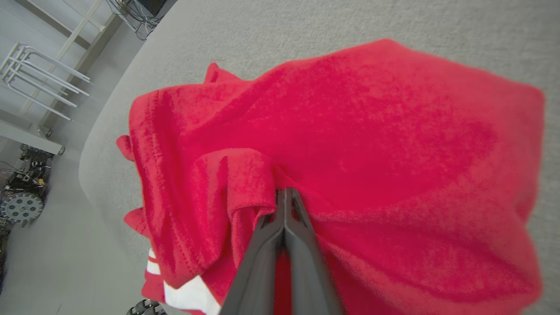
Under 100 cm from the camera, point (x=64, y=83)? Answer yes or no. no
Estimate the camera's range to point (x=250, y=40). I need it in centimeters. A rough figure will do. The depth is 22 cm.
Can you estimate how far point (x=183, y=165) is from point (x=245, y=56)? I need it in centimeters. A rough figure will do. About 13 cm, straight-line.
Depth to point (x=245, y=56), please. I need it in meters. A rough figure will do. I'd estimate 0.21 m.
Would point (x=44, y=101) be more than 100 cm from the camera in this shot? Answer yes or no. yes
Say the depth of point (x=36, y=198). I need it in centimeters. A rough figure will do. Its depth is about 156 cm.
